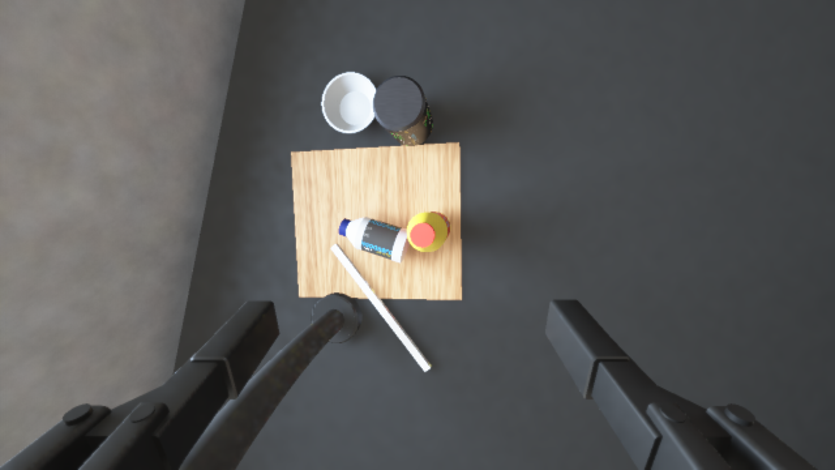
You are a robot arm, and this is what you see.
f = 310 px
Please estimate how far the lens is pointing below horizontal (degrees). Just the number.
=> 80
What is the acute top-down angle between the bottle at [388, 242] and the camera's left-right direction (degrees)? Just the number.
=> 17
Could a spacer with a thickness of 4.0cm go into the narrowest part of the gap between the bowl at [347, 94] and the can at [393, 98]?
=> no
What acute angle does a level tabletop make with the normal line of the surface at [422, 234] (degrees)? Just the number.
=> 90
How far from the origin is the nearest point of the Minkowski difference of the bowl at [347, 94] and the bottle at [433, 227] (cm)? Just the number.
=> 17.3
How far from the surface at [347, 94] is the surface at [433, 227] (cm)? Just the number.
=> 31.2
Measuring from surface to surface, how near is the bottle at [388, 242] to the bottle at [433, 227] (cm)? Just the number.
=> 1.0
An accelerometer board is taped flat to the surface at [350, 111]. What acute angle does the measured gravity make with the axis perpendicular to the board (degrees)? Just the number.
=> 0
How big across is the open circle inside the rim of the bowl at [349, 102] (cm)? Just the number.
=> 9.0
